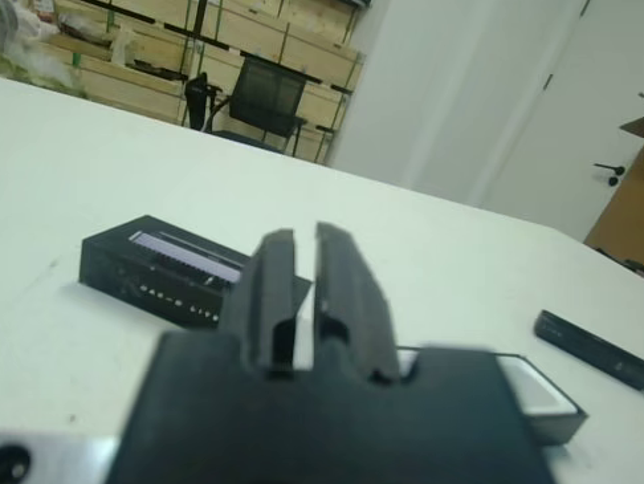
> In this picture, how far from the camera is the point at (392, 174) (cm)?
Roughly 302.7 cm
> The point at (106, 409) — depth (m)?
Roughly 0.132 m
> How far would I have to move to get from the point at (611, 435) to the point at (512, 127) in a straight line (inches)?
Roughly 126.6 in
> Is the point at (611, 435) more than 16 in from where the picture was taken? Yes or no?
No
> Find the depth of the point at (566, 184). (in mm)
Roughly 2653 mm
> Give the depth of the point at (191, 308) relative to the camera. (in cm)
Roughly 18.0 cm
